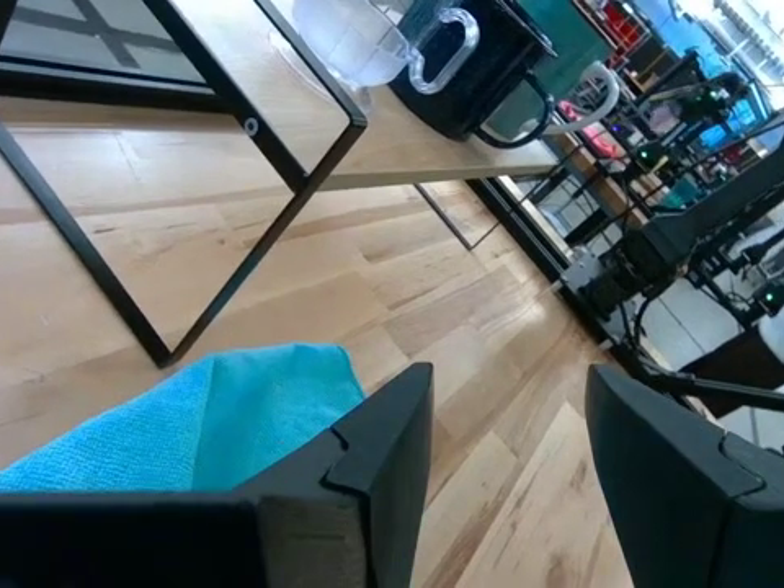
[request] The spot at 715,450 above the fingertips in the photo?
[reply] No
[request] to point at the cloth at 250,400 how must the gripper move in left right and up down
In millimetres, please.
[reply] Left: 133mm, down: 98mm
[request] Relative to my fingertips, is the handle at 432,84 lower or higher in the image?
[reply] Higher
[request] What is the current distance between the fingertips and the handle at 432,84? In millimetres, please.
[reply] ~222mm
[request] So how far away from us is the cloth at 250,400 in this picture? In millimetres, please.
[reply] ~294mm
